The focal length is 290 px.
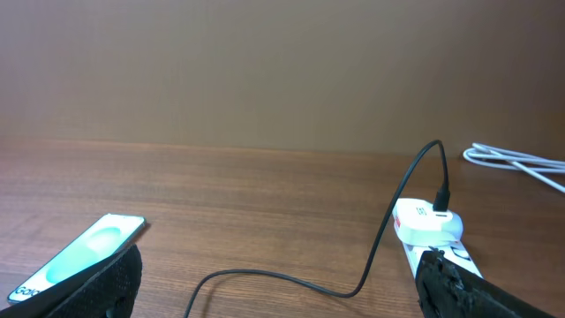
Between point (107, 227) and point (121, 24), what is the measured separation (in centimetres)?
41.9

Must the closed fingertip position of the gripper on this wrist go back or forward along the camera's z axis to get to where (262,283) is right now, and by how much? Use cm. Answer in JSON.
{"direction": "forward", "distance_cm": 22.1}

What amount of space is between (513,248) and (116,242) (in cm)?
50.8

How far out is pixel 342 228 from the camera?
0.402m

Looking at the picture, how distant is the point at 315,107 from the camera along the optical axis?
1.989 feet

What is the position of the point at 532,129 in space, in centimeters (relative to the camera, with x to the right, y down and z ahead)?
(51.5, -5.8, 57.7)

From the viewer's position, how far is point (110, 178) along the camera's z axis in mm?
528

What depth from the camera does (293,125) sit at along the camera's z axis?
0.629 meters

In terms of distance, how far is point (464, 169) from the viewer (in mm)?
570

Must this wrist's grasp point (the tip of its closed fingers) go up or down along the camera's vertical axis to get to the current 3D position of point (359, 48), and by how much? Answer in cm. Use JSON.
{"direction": "up", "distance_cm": 24.5}

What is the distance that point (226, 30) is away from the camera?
1.835 feet

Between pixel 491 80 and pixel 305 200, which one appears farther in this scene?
pixel 491 80

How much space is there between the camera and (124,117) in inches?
26.14

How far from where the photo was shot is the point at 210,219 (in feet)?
1.379

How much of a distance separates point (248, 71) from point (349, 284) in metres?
0.443

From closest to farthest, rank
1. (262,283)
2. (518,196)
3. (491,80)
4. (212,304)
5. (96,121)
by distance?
(212,304)
(262,283)
(518,196)
(491,80)
(96,121)

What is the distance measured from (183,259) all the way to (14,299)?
0.533ft

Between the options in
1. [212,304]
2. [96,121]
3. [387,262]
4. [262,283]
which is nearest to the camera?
[212,304]

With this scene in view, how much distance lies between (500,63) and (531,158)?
0.207 metres

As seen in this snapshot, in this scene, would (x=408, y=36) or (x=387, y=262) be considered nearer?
(x=387, y=262)

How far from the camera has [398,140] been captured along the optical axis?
2.026ft

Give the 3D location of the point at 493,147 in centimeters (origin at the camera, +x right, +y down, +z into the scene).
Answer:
(44.8, -2.1, 59.4)

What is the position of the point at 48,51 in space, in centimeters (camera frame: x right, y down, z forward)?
(-50.4, -23.1, 61.7)

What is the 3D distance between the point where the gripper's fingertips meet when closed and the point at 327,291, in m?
0.240

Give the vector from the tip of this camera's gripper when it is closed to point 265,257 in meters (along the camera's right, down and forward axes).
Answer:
(-0.017, 0.087, 0.256)

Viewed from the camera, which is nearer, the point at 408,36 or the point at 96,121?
the point at 408,36

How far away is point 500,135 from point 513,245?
310 millimetres
